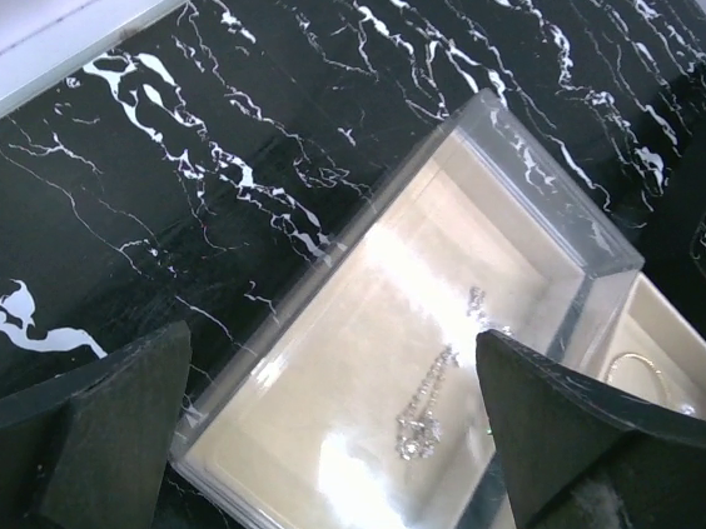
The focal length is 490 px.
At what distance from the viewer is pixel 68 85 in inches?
10.63

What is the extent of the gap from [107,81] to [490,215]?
0.804 feet

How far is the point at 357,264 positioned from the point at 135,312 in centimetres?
12.2

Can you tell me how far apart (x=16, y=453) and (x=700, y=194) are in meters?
0.47

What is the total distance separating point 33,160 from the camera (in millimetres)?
254

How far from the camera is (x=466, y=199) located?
31.5 centimetres

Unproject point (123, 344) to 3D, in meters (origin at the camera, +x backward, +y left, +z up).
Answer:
(-0.253, 0.121, -0.042)

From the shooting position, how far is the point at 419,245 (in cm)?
29.3

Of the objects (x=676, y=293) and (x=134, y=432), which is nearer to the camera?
(x=134, y=432)

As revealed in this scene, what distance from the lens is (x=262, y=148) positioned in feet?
1.02

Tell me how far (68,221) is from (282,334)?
0.452 ft

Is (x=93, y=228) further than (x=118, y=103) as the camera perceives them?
No

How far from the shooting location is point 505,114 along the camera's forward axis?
26.0 cm

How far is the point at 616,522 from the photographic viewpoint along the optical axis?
0.08 m

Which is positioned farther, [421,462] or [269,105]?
[269,105]

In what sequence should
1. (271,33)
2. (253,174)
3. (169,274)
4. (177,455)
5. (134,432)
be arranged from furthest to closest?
1. (271,33)
2. (253,174)
3. (169,274)
4. (177,455)
5. (134,432)

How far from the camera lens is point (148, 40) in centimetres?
29.6

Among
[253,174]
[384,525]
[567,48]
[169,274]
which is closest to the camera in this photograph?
[384,525]

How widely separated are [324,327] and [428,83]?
230mm

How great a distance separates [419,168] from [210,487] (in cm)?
18.1

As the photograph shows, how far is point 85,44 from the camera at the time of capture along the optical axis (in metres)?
0.28

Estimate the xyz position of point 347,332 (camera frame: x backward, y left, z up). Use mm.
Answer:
(-261, 3, -36)

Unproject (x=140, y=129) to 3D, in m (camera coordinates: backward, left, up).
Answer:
(-0.282, 0.124, 0.079)
